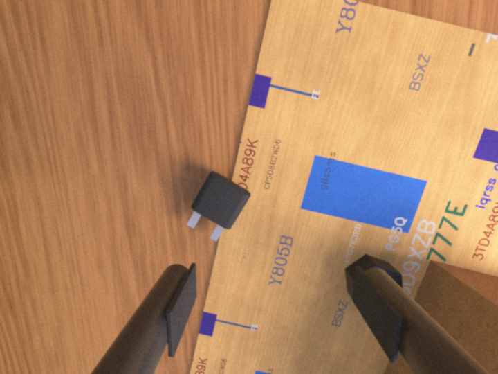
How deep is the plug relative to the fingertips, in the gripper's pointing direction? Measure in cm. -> Roughly 8.3 centimetres ahead of the tips.
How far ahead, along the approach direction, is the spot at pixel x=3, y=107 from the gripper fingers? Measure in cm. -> Around 10.2 centimetres forward.
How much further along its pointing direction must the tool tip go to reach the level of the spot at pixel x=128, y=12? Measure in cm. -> It's 10.1 centimetres.
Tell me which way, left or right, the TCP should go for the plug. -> Left for the plug.
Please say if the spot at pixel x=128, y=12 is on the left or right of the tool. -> Going by the photo, left.
